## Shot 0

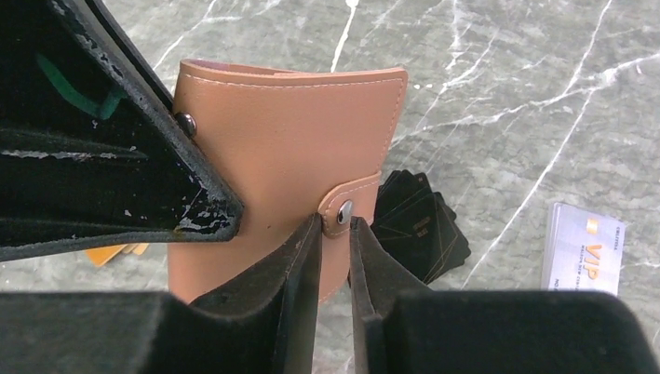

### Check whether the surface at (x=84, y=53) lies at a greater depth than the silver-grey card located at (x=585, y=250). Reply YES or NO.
NO

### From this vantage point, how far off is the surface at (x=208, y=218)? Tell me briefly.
4.6 inches.

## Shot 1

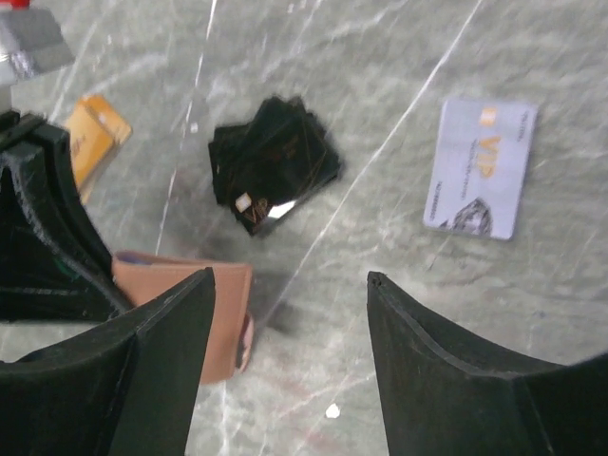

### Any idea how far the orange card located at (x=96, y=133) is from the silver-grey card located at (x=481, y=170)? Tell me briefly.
Roughly 12.4 inches.

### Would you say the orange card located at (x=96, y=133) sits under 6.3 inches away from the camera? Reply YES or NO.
NO

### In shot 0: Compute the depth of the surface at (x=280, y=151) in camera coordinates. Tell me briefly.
About 4.8 inches from the camera.

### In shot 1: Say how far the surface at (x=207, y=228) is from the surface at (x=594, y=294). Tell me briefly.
Around 10.7 inches.

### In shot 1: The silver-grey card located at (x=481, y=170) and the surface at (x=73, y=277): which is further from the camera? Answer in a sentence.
I'd go with the silver-grey card located at (x=481, y=170).

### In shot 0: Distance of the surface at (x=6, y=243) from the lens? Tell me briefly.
Somewhere near 3.5 inches.

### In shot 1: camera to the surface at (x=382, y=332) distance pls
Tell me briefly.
Estimated at 4.4 inches.

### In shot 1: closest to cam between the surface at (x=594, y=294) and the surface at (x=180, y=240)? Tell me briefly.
Closer: the surface at (x=594, y=294)

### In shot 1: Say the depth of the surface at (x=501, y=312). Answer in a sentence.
It's 10.5 inches away.

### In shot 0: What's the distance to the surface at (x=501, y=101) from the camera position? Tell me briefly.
Close to 12.9 inches.

